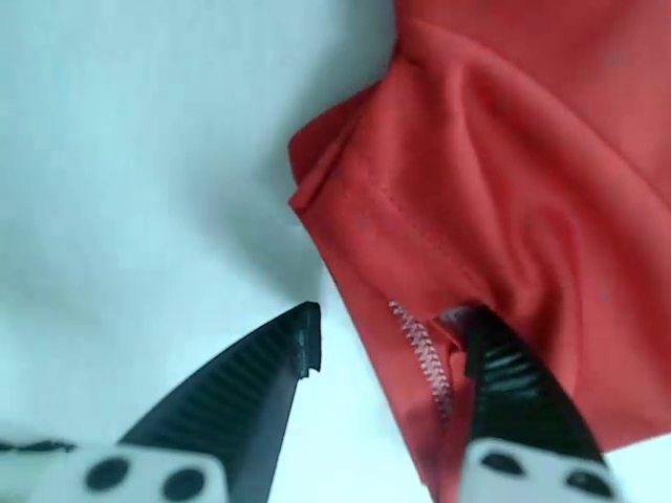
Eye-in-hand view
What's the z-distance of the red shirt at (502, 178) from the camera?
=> 11.2 centimetres
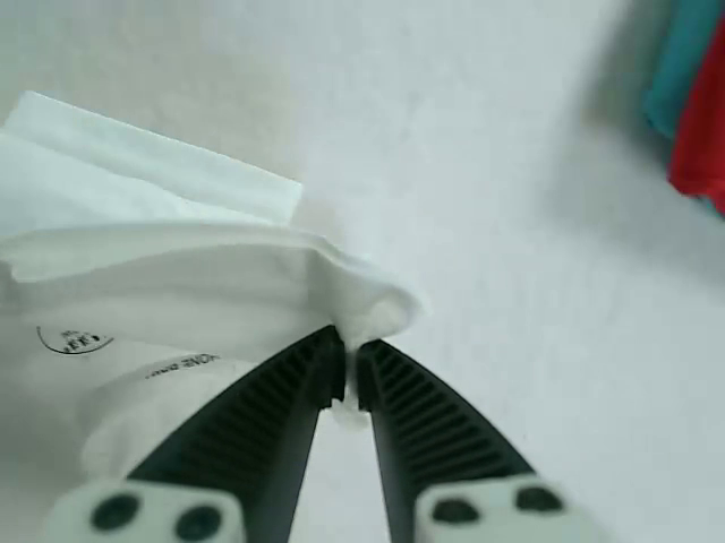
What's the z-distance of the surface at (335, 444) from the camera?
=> 22.9 centimetres
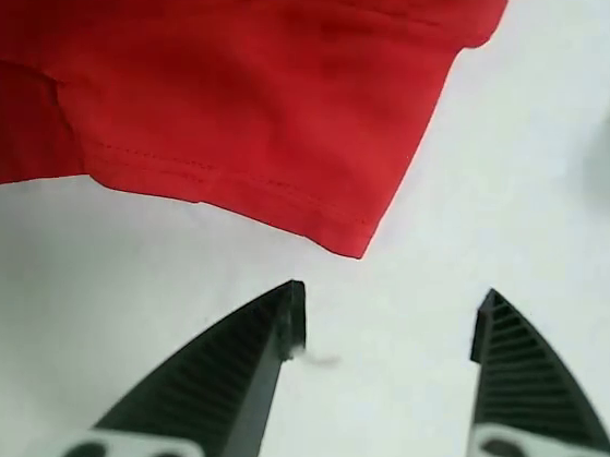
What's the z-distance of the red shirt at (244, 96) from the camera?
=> 16.8 centimetres
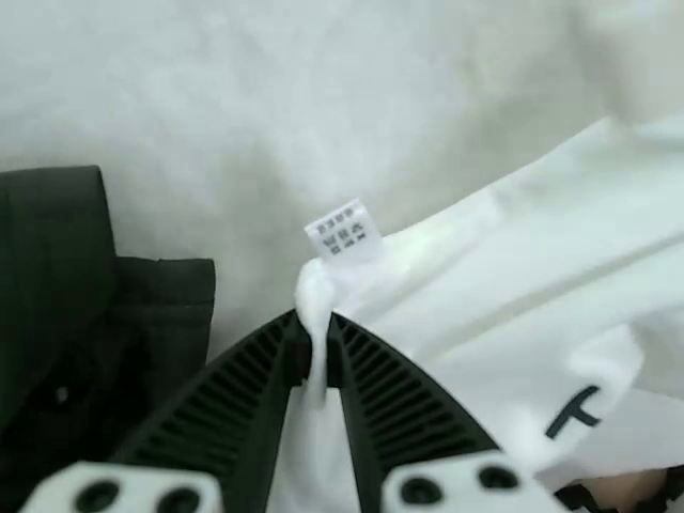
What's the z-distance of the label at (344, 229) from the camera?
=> 13.4 centimetres
